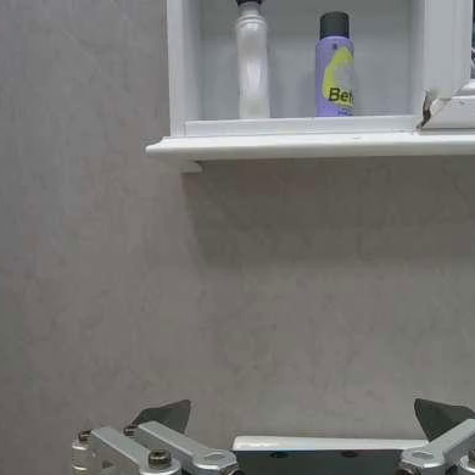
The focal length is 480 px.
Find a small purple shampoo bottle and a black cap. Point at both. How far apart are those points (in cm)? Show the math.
Small purple shampoo bottle: at (334, 73), depth: about 52.5 cm
Black cap: at (334, 23), depth: about 52.5 cm
Difference in the image plane: about 5.6 cm
Depth difference = 52.5 - 52.5 = 0.0 cm
Straight-line distance = sqrt(difference in the image plane^2 + depth difference^2) = sqrt(5.6^2 + 0.0^2) = 5.6 cm
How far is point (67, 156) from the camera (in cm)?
64.7
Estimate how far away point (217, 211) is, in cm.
63.7
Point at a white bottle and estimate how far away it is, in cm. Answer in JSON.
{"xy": [250, 24], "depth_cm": 53.9}
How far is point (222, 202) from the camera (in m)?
0.635
